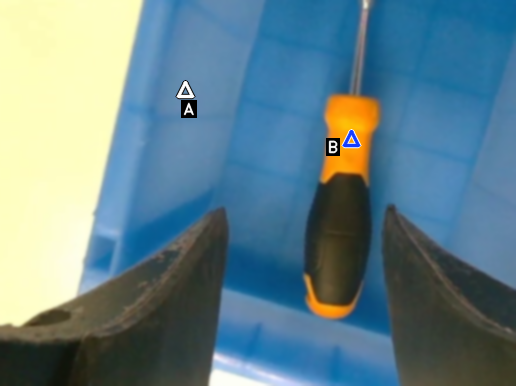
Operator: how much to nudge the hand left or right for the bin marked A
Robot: 0.042 m to the left
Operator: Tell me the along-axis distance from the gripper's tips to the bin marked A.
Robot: 0.051 m
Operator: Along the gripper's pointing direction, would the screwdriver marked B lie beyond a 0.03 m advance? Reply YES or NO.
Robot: YES
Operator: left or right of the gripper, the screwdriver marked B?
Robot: right
